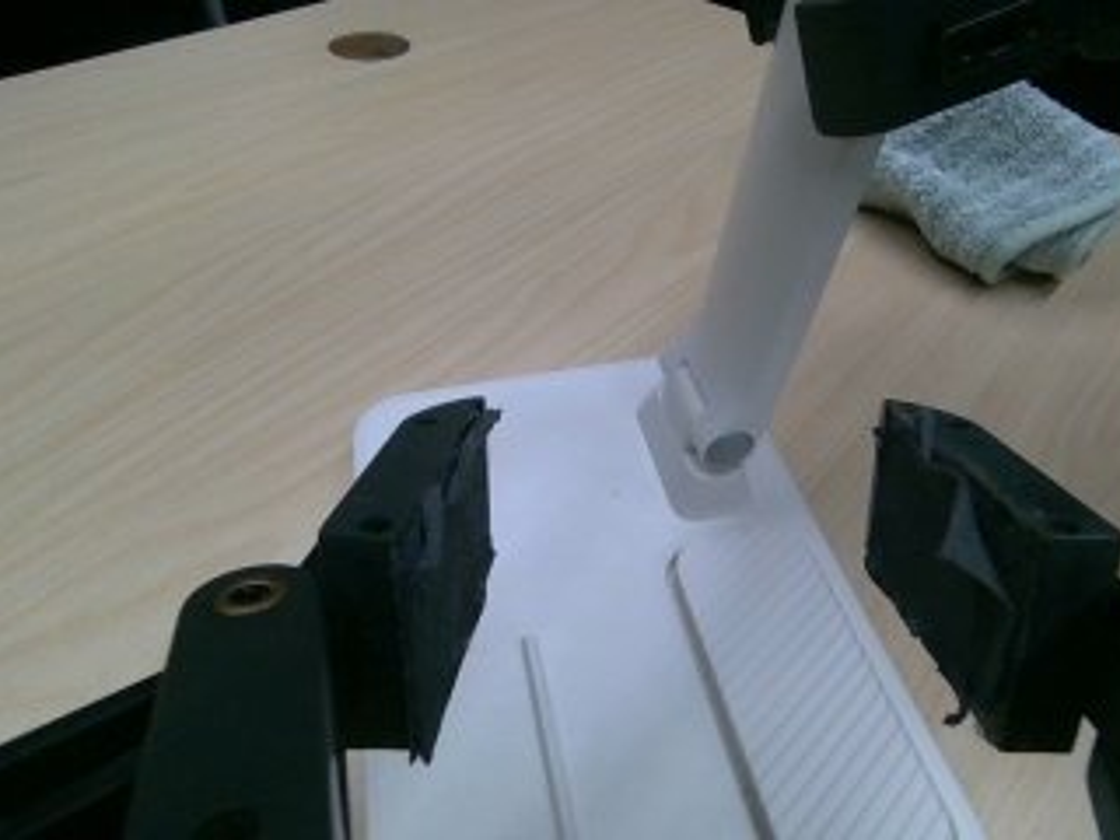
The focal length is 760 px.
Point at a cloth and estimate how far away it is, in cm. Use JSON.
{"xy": [1013, 183], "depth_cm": 33.0}
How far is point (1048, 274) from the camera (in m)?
0.341
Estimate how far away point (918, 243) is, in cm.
35.1
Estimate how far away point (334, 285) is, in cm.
29.7
